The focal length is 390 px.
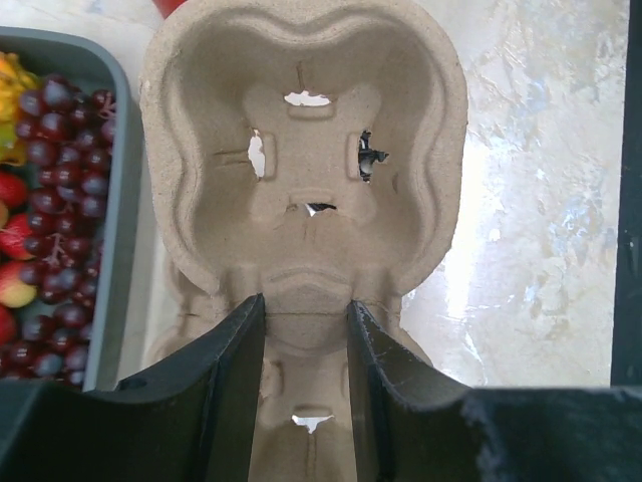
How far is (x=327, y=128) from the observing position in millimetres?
167

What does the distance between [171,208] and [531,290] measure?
0.317m

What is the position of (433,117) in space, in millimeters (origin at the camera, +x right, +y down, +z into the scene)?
(35, -41, 128)

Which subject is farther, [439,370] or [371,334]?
[439,370]

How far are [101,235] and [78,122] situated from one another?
0.326 feet

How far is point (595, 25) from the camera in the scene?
0.367m

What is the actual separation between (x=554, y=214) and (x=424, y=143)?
0.277 meters

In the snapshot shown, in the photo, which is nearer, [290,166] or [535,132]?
[290,166]

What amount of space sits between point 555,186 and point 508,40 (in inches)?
5.77

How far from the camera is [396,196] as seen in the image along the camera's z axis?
0.489 ft

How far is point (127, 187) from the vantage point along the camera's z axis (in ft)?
1.065

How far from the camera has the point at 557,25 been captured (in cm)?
36.9

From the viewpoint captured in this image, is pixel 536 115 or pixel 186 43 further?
pixel 536 115

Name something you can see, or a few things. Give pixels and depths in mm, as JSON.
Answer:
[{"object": "cup carrier", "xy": [302, 151], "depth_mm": 170}]

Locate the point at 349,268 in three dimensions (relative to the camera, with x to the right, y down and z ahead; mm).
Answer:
(8, 9, 147)

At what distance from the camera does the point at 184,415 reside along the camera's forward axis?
0.061 meters

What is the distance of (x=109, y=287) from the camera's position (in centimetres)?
29.9

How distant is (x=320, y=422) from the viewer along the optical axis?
20.2cm
